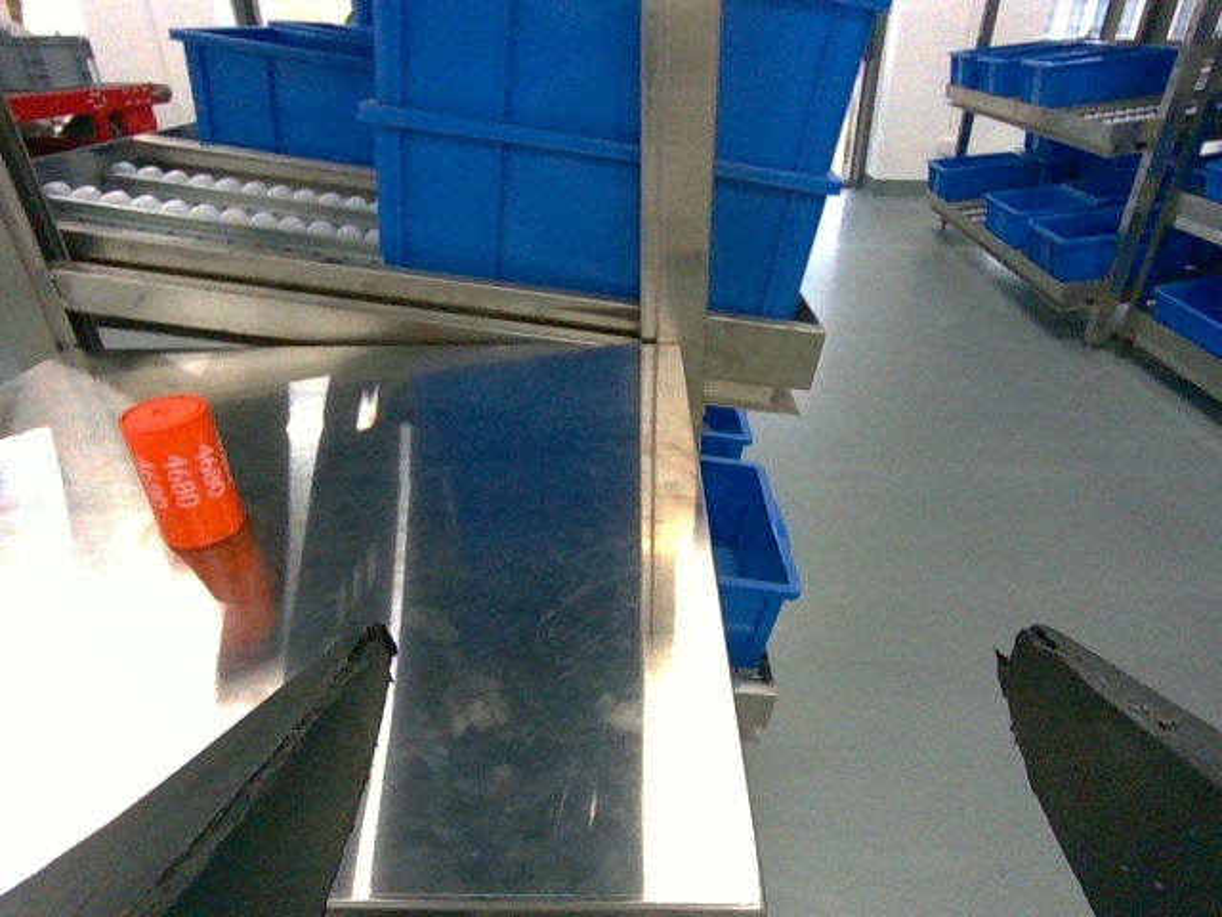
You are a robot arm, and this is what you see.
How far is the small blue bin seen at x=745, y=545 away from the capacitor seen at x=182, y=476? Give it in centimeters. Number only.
99.3

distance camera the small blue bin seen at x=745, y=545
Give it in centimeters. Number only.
131.4

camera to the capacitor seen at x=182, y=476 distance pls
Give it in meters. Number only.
0.443

